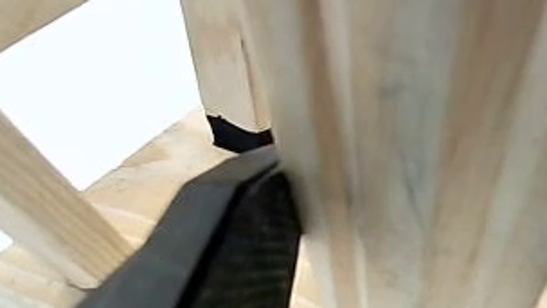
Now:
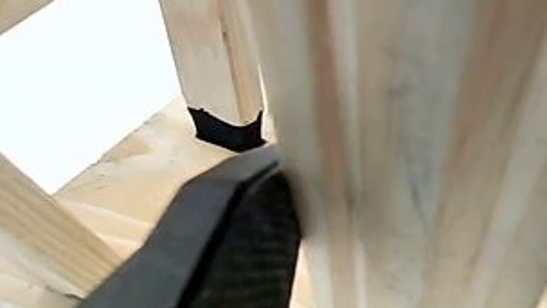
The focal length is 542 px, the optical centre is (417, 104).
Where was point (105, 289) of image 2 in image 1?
on the gripper
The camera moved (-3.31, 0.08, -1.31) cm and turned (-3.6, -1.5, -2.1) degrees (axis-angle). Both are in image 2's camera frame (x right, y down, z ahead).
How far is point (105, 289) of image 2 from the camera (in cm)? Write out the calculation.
Same point in image 1: it moves with the camera, so can't triangulate
Depth ≈ 6.0 cm
